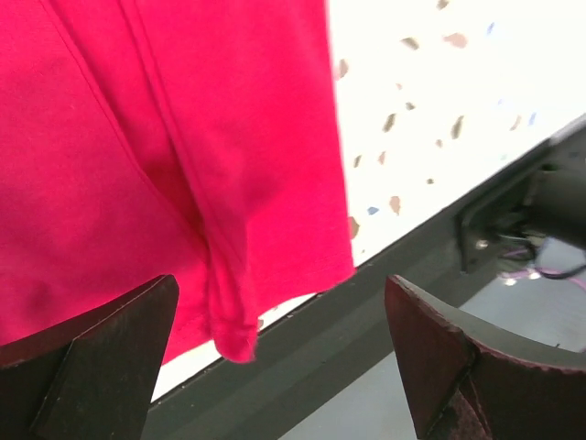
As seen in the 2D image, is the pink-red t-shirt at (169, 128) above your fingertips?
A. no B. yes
B

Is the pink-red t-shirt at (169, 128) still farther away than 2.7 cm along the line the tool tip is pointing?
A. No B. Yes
B

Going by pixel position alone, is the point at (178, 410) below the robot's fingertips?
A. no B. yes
B

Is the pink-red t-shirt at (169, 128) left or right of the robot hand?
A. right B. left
B

